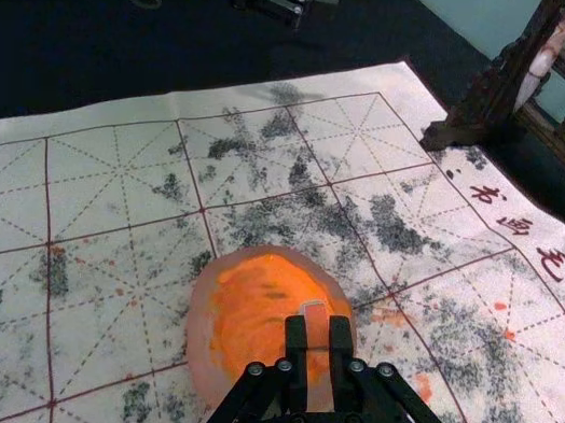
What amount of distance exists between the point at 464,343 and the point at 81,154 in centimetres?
29.3

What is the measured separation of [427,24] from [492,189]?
0.270 m

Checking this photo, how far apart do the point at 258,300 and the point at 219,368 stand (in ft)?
0.141

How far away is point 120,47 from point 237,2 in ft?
0.594

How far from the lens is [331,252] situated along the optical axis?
287 mm

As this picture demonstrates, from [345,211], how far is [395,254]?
4.8cm

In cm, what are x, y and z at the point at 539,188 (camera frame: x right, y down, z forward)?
(21.0, -1.8, 33.7)

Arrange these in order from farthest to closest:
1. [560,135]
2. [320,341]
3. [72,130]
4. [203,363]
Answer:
[72,130] > [560,135] > [203,363] > [320,341]

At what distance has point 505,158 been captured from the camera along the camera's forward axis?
358mm

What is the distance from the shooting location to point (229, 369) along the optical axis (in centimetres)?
22.1

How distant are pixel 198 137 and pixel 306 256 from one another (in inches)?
5.70

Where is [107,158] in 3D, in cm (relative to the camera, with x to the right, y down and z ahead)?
(-13.1, -4.0, 32.1)

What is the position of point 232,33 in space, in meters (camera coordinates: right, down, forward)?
(-0.054, -0.191, 0.447)

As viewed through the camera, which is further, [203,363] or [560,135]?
[560,135]

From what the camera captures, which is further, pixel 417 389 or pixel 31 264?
pixel 31 264

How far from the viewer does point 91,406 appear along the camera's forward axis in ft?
0.716

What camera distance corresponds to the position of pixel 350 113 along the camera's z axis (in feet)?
1.255

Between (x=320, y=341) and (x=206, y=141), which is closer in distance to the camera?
(x=320, y=341)

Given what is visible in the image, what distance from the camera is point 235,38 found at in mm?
443

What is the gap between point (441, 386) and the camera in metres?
0.232

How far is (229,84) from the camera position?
15.45 inches

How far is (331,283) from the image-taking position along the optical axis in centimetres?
25.4

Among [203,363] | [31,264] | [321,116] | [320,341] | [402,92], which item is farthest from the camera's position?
[402,92]
